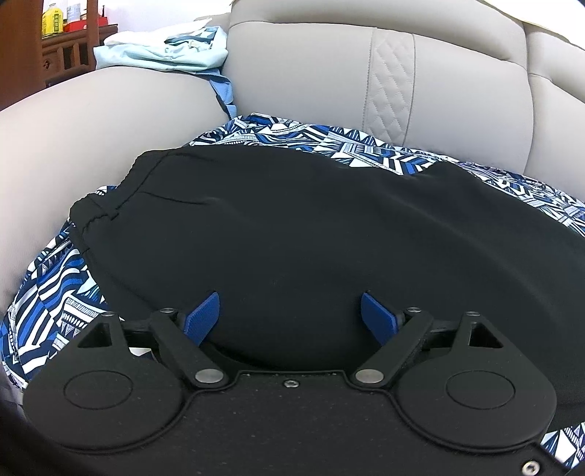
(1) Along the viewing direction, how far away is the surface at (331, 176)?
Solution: 235 mm
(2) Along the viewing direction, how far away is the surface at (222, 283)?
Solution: 159 mm
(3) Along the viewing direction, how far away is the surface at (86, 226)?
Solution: 194 mm
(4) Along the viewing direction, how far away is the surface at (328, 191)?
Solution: 221 mm
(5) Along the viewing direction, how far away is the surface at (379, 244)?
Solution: 179 mm
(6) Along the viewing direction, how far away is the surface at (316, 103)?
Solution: 472 mm
